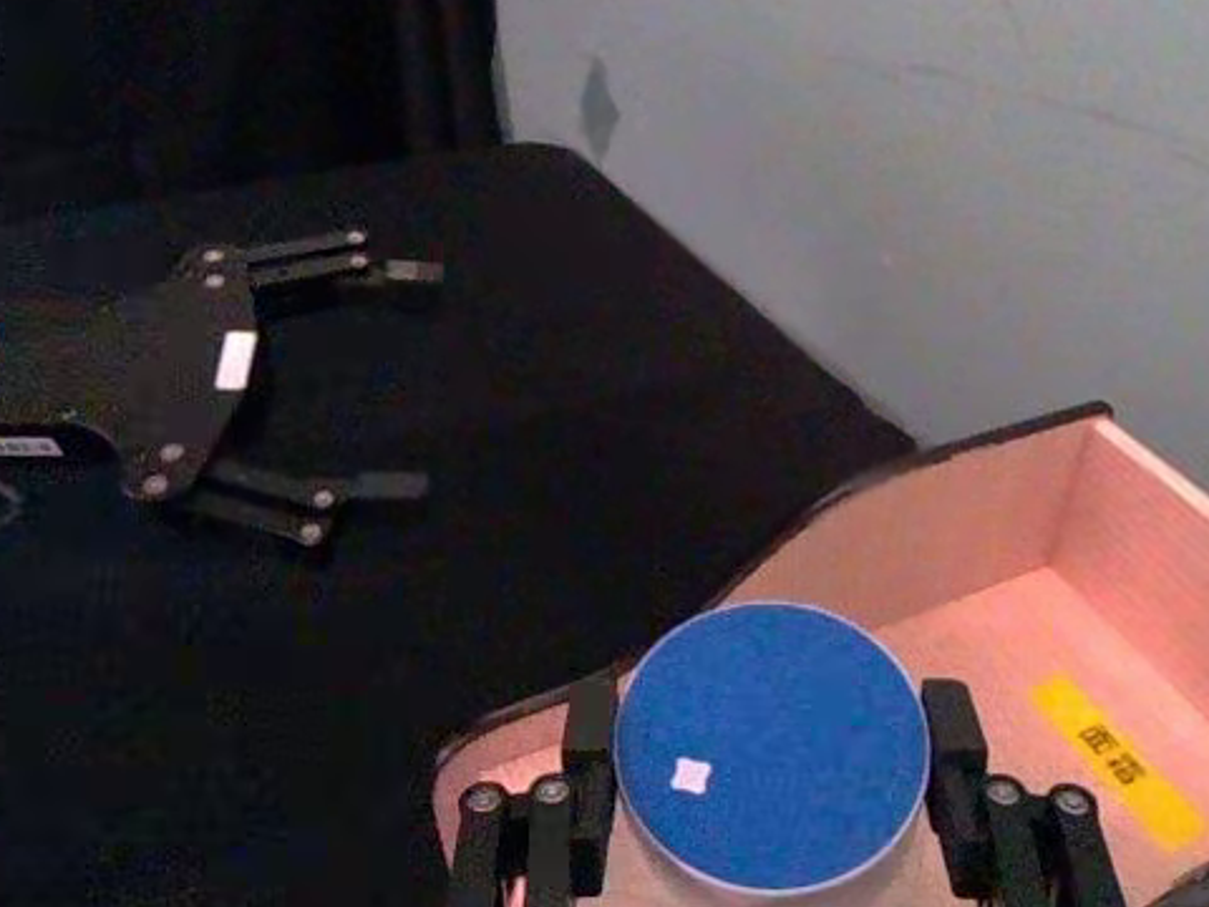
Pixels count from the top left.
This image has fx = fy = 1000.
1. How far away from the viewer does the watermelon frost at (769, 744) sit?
14.7 cm
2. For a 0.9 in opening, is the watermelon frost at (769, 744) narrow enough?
No
